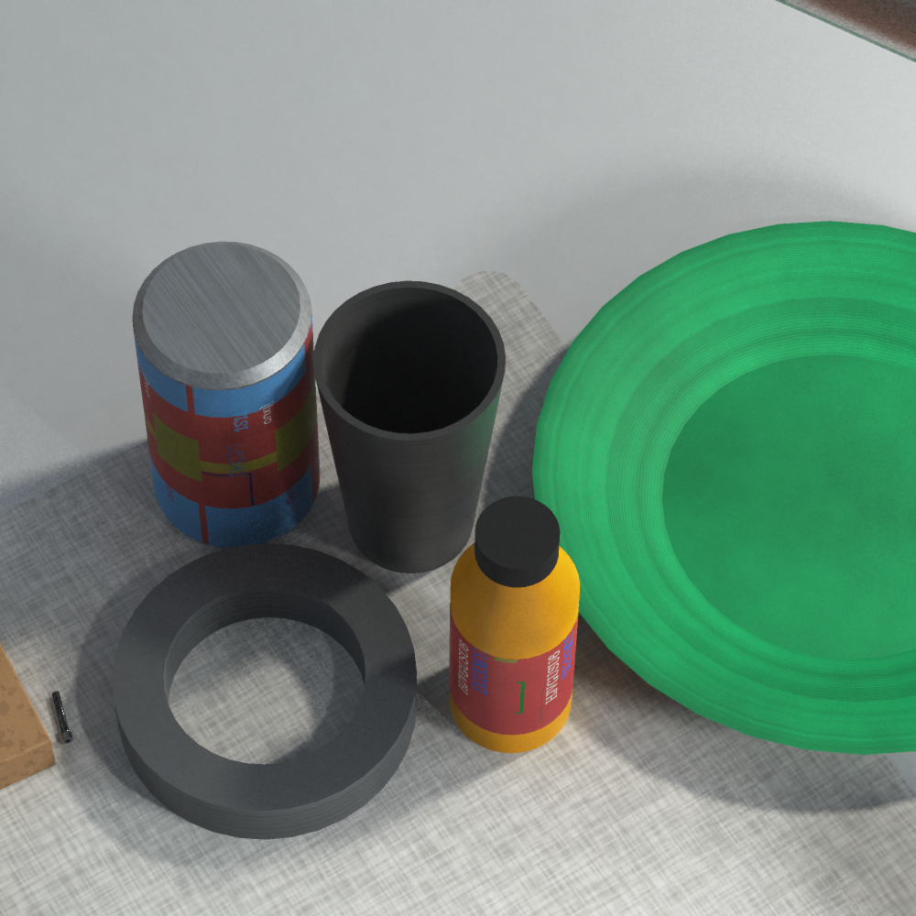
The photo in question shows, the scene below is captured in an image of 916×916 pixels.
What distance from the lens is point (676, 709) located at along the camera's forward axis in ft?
4.261

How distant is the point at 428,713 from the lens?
4.256 ft

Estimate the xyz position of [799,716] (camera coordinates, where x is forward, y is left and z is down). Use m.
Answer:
(1.277, -0.128, 0.097)

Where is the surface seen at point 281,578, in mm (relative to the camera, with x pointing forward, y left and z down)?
(1301, 67, 46)

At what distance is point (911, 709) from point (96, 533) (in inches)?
12.80

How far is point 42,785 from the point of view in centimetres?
128.0

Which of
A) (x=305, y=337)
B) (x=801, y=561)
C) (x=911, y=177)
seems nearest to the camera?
(x=305, y=337)

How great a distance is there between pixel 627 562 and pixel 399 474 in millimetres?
115

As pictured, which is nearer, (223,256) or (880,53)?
(223,256)

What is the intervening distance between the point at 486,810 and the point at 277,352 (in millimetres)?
191

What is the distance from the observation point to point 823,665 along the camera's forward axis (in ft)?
4.276

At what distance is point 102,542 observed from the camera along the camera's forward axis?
1336 mm

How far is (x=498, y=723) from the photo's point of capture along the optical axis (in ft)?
4.163

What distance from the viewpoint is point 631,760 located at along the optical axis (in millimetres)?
1287

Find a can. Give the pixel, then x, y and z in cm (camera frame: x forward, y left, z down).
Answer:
[229, 393], at (123.7, 8.3, -2.4)

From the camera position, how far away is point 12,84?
1458 mm

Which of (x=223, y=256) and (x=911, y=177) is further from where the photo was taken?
(x=911, y=177)

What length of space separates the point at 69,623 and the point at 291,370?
0.489 ft
